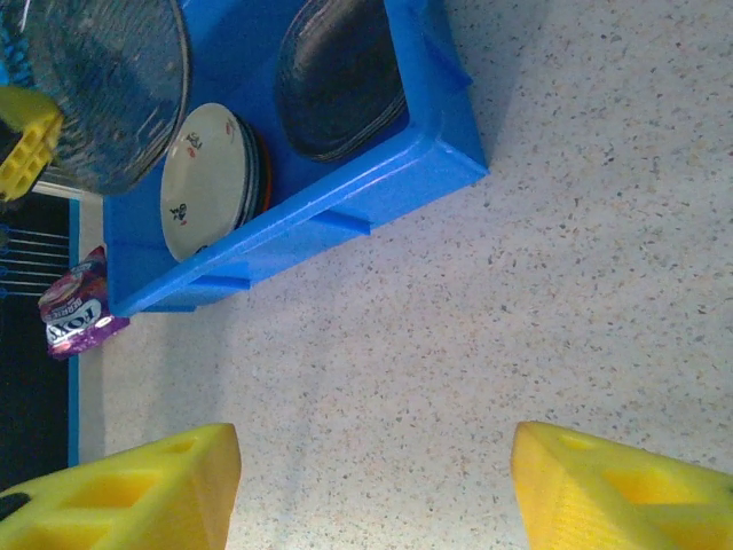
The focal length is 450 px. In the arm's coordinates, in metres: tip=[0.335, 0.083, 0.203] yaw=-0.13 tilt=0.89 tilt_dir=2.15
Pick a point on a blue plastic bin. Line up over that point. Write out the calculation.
Blue plastic bin: at (326, 205)
Spot straight below the gripper: (597, 388)
Offset right in the image ≈ -0.109 m
Offset up in the image ≈ 0.102 m
Image right, in the arm's axes = (cos(yaw), sin(yaw)) = (cos(-0.13), sin(-0.13)) = (0.992, -0.130)
Image up, in the arm's axes = (-sin(yaw), cos(yaw)) = (0.130, 0.992)
Move = offset right × image right + offset up × image up = -0.109 × (0.992, -0.130) + 0.102 × (0.130, 0.992) = (-0.095, 0.115) m
New position = tip + move = (0.335, 0.083) + (-0.095, 0.115) = (0.240, 0.198) m
Length of the move = √((-0.095)² + 0.115²) = 0.149 m
Lined up already (within 0.02 m)? 0.149 ≥ 0.02, so no
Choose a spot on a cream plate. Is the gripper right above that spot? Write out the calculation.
Cream plate: at (202, 189)
Spot straight below the gripper: (597, 388)
Offset right in the image ≈ -0.338 m
Offset up in the image ≈ 0.185 m
Image right, in the arm's axes = (cos(yaw), sin(yaw)) = (cos(-0.13), sin(-0.13)) = (0.992, -0.130)
Image up, in the arm's axes = (-sin(yaw), cos(yaw)) = (0.130, 0.992)
Move = offset right × image right + offset up × image up = -0.338 × (0.992, -0.130) + 0.185 × (0.130, 0.992) = (-0.311, 0.227) m
New position = tip + move = (0.335, 0.083) + (-0.311, 0.227) = (0.024, 0.310) m
Length of the move = √((-0.311)² + 0.227²) = 0.385 m
Lined up (within 0.02 m)? 0.385 ≥ 0.02, so no
